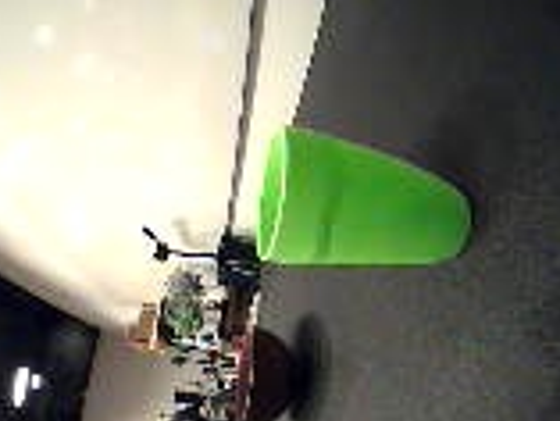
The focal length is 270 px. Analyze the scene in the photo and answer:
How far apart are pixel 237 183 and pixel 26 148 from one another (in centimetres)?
90.7

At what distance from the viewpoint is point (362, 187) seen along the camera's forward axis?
14.0cm

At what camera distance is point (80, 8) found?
17.87 inches

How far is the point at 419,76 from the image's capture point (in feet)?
0.796

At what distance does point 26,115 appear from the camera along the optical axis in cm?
68.2

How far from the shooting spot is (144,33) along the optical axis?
0.552m

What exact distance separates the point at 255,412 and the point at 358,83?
48.2cm

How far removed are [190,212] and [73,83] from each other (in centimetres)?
74.7

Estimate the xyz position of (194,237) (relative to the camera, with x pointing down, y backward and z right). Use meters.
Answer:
(0.141, -1.423, -0.456)

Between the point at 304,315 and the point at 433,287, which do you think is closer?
the point at 433,287

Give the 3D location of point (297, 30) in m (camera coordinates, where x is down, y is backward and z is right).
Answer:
(-0.404, -0.574, 0.061)

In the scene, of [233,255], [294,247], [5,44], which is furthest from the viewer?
[233,255]

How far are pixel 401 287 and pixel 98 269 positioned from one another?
2.354m

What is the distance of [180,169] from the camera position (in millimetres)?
988

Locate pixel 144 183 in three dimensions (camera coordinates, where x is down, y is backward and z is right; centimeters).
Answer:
(-12.5, -104.9, -55.5)

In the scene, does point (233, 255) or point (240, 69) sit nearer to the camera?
point (240, 69)

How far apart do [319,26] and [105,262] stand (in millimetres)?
2041

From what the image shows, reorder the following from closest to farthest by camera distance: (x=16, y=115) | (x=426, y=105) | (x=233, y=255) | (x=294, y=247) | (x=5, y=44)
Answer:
(x=294, y=247) → (x=426, y=105) → (x=5, y=44) → (x=16, y=115) → (x=233, y=255)

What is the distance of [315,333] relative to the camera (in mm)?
400

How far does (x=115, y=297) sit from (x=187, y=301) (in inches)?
67.46

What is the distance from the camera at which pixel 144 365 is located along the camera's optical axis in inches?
200.57

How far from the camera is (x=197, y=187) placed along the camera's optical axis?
107.7cm

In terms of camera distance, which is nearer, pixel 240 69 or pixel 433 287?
pixel 433 287
